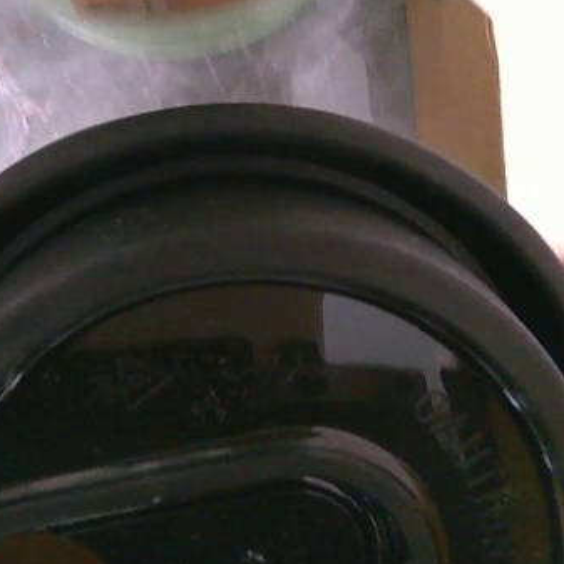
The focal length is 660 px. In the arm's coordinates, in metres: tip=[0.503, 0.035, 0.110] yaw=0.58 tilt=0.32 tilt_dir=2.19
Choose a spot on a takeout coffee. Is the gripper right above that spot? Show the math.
Takeout coffee: pixel (228, 364)
Spot straight below the gripper: (253, 451)
Gap right in the picture ≈ -0.002 m
Gap up in the picture ≈ 0.025 m
Picture right, in the arm's axes = (cos(yaw), sin(yaw)) = (cos(0.58), sin(0.58)) = (0.836, 0.548)
Picture up, in the arm's axes = (-sin(yaw), cos(yaw)) = (-0.548, 0.836)
Move = gap right × picture right + gap up × picture up = -0.002 × (0.836, 0.548) + 0.025 × (-0.548, 0.836) = (-0.015, 0.020) m
Goal = tip + move = (0.503, 0.035) + (-0.015, 0.020) = (0.488, 0.055) m
Length of the move = √((-0.015)² + 0.020²) = 0.025 m
Lined up (within 0.02 m)? 0.025 ≥ 0.02, so no
